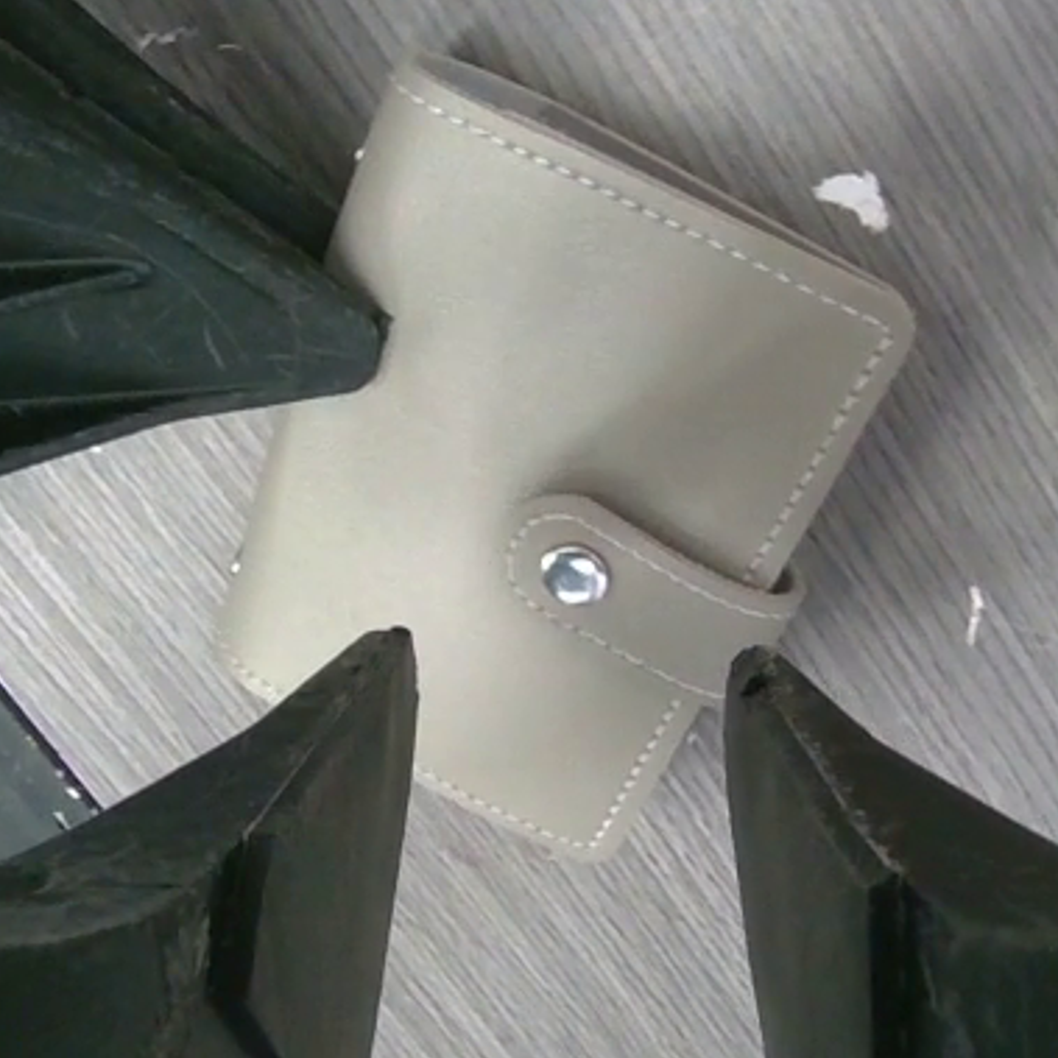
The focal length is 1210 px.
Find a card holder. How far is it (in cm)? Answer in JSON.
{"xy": [540, 503], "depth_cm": 16.9}
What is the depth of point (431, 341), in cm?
16.7
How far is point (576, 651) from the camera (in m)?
0.179
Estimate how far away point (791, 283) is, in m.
0.152
